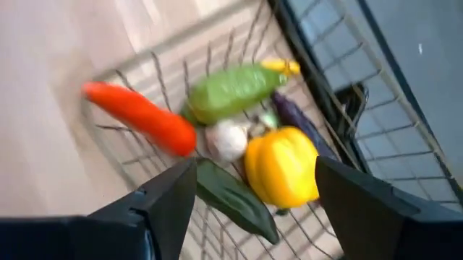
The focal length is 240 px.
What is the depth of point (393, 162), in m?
0.330
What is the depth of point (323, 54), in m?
0.324
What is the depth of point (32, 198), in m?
0.229
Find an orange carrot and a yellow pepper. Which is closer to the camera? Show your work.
Orange carrot: at (141, 118), depth ≈ 17.5 cm
Yellow pepper: at (281, 166), depth ≈ 22.2 cm
Comparison: 17.5 < 22.2
Closer to the camera: orange carrot
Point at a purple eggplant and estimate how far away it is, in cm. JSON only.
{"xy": [296, 118], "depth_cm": 27.7}
